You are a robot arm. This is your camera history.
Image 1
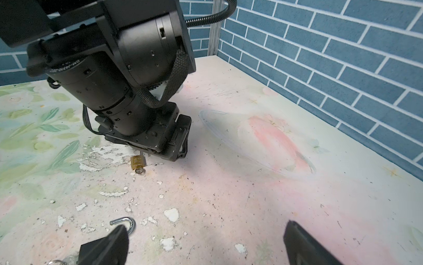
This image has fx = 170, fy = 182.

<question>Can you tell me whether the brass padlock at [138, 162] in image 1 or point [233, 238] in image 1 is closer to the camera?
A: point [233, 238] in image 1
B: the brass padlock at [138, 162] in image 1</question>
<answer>A</answer>
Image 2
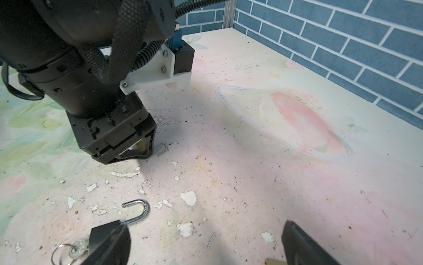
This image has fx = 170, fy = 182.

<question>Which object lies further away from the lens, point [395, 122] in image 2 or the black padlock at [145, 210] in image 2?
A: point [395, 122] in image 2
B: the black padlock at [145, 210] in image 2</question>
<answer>A</answer>
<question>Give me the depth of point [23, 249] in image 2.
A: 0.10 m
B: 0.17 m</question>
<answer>B</answer>
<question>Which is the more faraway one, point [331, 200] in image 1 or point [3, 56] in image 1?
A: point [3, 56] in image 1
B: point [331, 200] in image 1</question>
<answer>A</answer>
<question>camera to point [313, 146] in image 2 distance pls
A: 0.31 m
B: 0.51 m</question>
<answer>A</answer>
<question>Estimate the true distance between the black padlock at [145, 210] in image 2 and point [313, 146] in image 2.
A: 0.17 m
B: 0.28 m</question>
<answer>B</answer>
